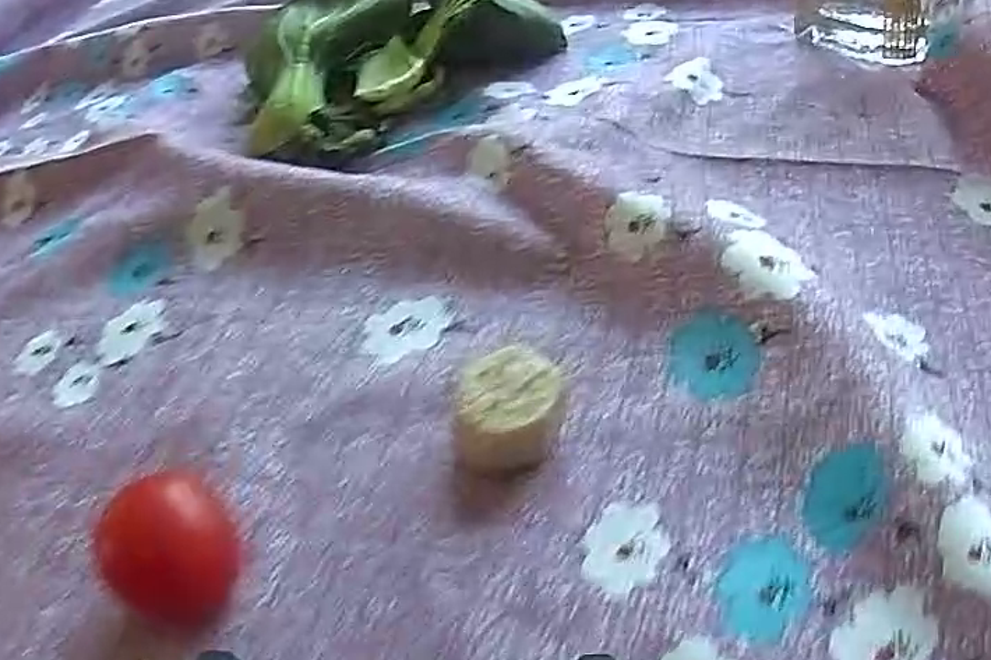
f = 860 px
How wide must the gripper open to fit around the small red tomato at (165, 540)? Approx. 3.4 cm
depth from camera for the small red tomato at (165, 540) Approx. 17.2 cm
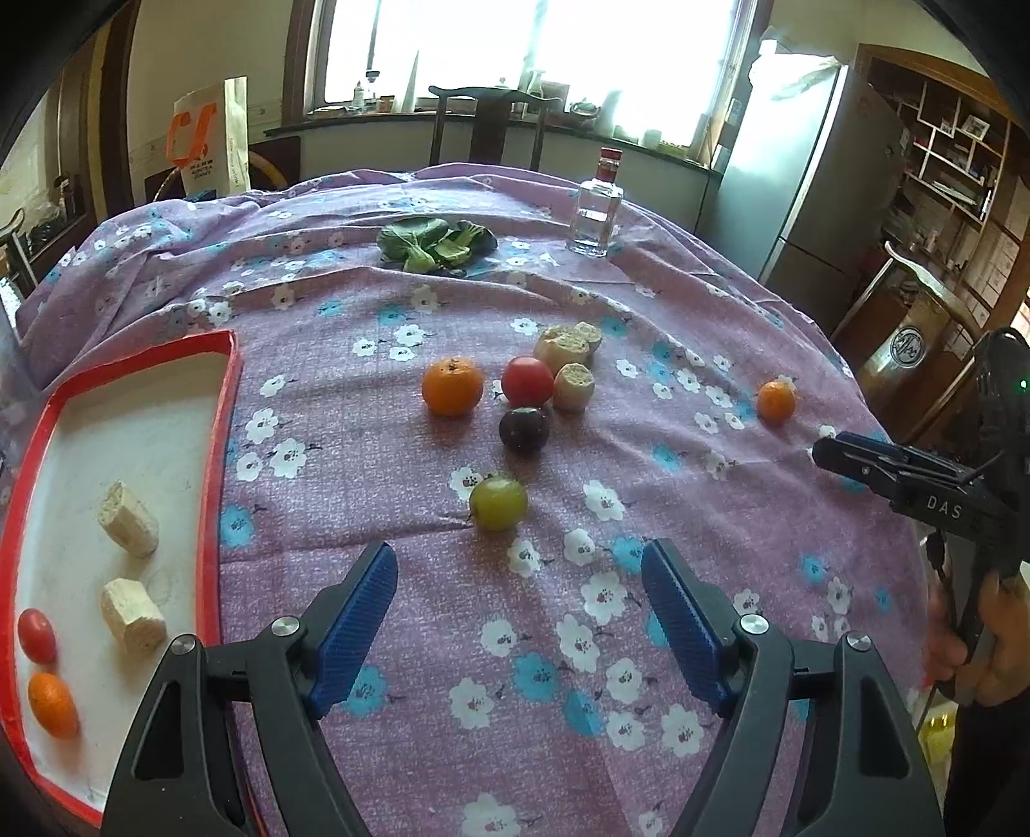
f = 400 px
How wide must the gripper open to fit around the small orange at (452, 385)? Approx. 3.5 cm
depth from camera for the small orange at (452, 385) Approx. 22.1 cm
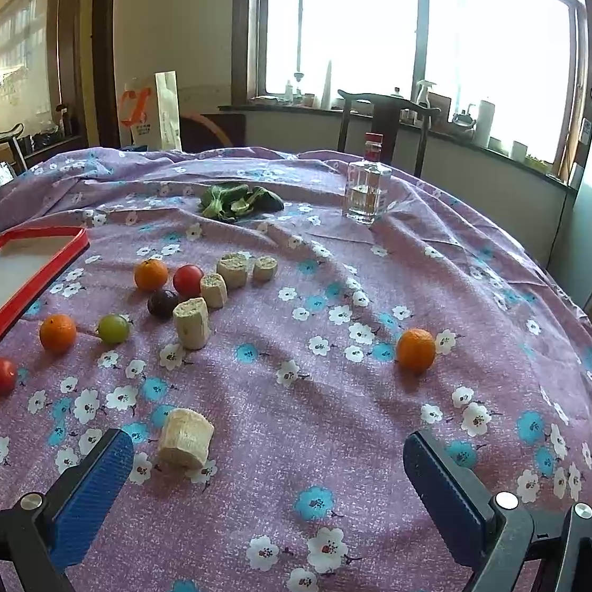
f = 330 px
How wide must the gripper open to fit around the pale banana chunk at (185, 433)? Approx. 3.1 cm
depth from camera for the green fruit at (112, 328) Approx. 25.8 cm
